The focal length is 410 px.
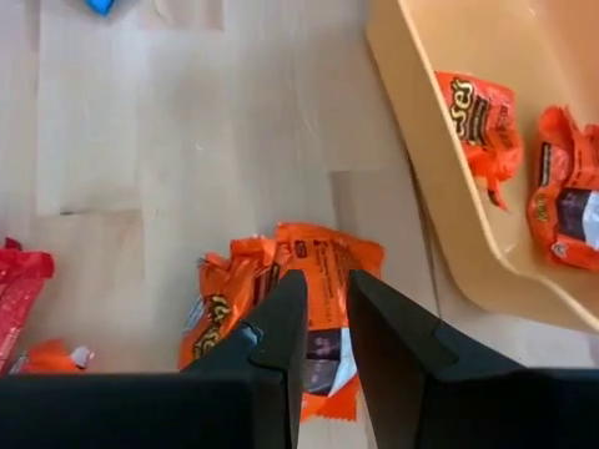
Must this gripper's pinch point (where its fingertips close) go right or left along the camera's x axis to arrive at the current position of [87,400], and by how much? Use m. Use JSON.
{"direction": "left", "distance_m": 0.028}

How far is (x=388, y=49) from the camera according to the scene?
19.1cm

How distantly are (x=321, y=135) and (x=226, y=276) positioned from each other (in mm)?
88

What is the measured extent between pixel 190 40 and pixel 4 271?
0.439 feet

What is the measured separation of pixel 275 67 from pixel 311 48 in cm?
2.4

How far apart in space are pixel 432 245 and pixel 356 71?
0.099m

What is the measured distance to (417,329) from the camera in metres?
0.071

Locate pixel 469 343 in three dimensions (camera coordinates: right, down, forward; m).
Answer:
(0.028, 0.019, 0.067)

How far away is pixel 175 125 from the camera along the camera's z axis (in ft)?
0.625

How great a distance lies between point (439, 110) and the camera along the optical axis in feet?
0.521

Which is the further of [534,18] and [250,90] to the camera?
[534,18]

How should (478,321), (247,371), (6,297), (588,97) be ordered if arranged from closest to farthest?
(247,371) < (6,297) < (478,321) < (588,97)

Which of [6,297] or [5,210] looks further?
[5,210]

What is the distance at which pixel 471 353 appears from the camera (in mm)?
63

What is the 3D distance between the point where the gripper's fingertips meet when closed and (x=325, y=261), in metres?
0.067

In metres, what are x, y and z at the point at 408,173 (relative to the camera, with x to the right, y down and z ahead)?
(0.056, -0.026, 0.208)

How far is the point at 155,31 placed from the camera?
0.655 feet

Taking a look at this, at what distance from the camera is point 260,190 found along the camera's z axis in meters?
0.191

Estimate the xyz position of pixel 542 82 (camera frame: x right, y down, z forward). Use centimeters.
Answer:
(14.1, -8.2, 23.4)

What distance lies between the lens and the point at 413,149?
194 millimetres

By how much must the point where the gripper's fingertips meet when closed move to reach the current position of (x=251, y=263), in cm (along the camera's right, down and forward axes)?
(-2.9, -0.3, 5.0)

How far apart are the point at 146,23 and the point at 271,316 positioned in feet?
0.604

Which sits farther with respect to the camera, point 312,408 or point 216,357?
point 312,408

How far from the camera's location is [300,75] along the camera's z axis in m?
0.209

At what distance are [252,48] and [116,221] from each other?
11.0 cm

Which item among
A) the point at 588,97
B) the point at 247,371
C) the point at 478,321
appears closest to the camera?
the point at 247,371

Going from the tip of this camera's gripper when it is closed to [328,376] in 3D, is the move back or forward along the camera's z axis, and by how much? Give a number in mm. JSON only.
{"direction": "forward", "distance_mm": 48}
